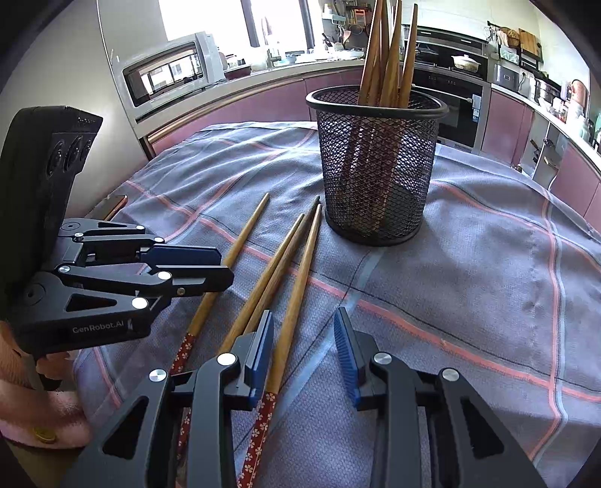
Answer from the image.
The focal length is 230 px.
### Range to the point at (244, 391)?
It's about 6.7 cm away.

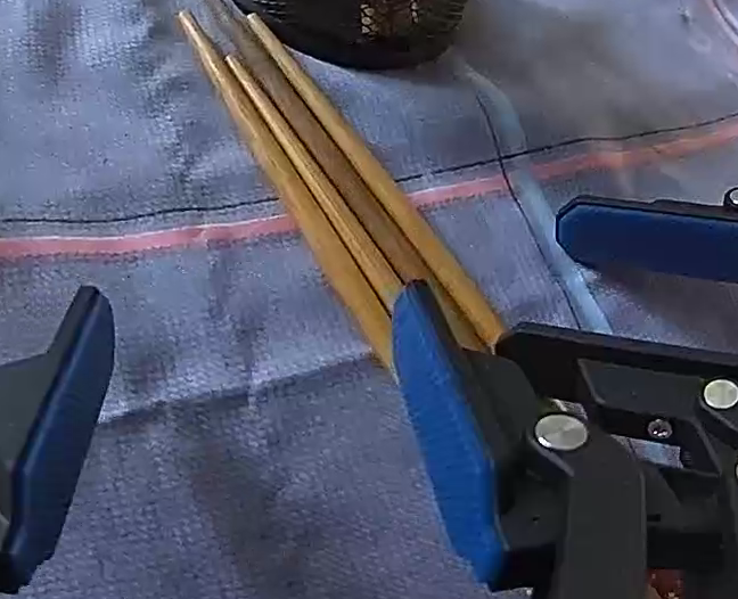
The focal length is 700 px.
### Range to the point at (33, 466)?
It's about 7.6 cm away.

